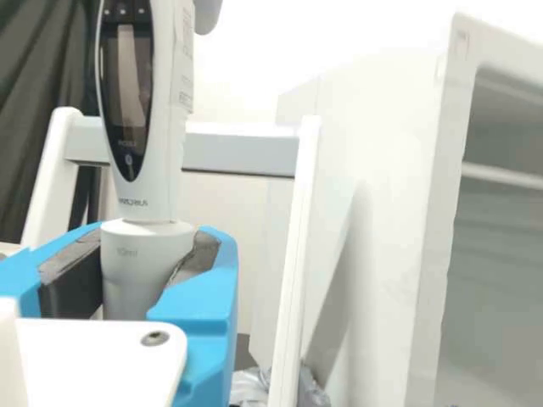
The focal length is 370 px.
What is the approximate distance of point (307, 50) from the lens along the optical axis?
1092 millimetres

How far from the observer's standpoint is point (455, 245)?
622 mm

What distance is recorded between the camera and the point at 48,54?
1.118 meters

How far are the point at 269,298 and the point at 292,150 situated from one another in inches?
11.65

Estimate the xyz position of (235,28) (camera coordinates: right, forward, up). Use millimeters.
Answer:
(-121, 1139, 536)

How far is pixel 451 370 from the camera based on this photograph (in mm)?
553

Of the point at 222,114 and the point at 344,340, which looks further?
the point at 222,114

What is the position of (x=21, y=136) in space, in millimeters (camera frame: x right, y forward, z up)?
(-730, 1078, 191)

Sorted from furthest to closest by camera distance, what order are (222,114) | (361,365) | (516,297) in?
(222,114) → (516,297) → (361,365)

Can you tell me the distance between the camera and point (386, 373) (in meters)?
0.326

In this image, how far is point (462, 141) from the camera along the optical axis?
309 mm

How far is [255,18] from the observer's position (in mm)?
1125

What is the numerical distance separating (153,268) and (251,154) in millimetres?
266

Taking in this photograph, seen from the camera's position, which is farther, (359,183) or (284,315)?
(359,183)

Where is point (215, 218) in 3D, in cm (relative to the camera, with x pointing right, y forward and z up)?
(-18.6, 116.1, -4.8)

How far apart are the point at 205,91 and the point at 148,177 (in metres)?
1.130

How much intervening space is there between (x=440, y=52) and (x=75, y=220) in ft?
3.662

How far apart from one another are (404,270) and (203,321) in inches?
10.80

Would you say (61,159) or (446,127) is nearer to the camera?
(446,127)

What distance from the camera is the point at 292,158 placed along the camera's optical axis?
0.356 meters

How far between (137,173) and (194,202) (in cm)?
109.4

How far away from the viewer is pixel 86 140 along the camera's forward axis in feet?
1.301

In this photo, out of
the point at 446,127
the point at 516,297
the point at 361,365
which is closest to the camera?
the point at 446,127
